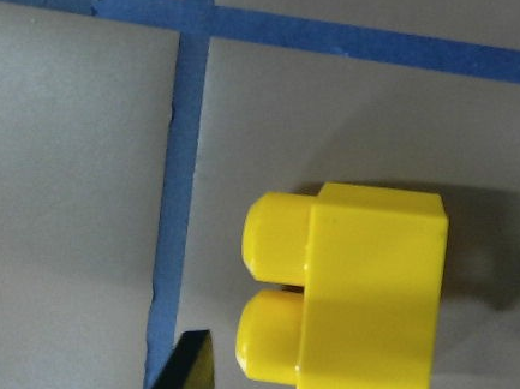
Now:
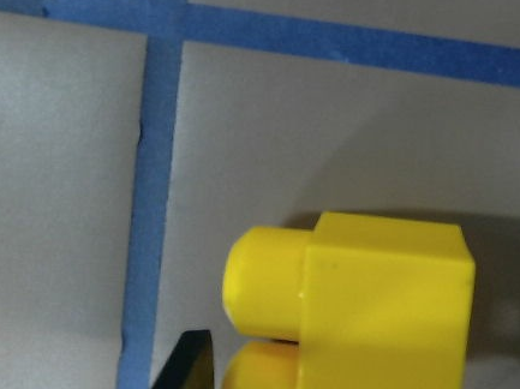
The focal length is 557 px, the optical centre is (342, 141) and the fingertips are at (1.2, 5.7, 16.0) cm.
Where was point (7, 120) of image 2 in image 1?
[59, 103]
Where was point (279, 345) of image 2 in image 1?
[287, 292]
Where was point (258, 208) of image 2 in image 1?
[271, 178]
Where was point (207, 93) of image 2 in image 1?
[229, 81]
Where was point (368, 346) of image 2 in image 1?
[361, 289]
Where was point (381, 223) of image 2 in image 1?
[374, 191]
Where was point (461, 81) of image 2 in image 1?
[442, 73]
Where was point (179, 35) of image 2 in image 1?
[206, 32]
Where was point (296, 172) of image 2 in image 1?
[303, 148]
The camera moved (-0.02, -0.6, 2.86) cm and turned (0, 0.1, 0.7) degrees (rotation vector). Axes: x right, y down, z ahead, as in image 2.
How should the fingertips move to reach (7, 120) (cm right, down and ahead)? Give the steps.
In image 1: (59, 103)
Lens distortion: small
Without the rotation = (59, 103) rotated by (0, -0.1, -0.7) degrees = (57, 106)
Disparity in x = 57 - 7 = 50 px
Pixels from centre = 57 - 342 = -285 px
Depth = (focal length * move right - pixels from centre * move ahead) / disparity = (557 * (-0.02) - (-285) * 2.86) / 50 = (-11.14 - (-815.1)) / 50 = 803.96 / 50 = 16.1 cm
Right of the camera = (x - centre x) * depth / focal length = (7 - 342) * 16.1 / 557 = -9.7 cm
Down from the camera = (y - centre y) * depth / focal length = (120 - 141) * 16.1 / 557 = -0.6 cm
Offset = (right, down, depth) - fingertips = (-9.7, -0.6, 16.1) - (1.2, 5.7, 16.0) = (-10.9, -6.3, 0.1) cm
Would the fingertips close on that exact spot? no
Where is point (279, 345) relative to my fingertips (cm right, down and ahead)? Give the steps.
In image 1: (287, 292)
Lens distortion: small
Without the rotation = (287, 292) rotated by (0, -0.1, -0.7) degrees = (288, 293)
Disparity in y = 293 - 345 = -52 px
Pixels from centre = 293 - 141 = 152 px
Depth = (focal length * move down - pixels from centre * move ahead) / disparity = (557 * (-0.6) - 152 * 2.86) / (-52) = (-334.2 - 434.72) / (-52) = -768.92 / (-52) = 14.8 cm
Right of the camera = (x - centre x) * depth / focal length = (279 - 342) * 14.8 / 557 = -1.7 cm
Down from the camera = (y - centre y) * depth / focal length = (345 - 141) * 14.8 / 557 = 5.4 cm
Offset = (right, down, depth) - fingertips = (-1.7, 5.4, 14.8) - (1.2, 5.7, 16.0) = (-2.9, -0.3, -1.2) cm
Would the fingertips close on that exact spot? maybe
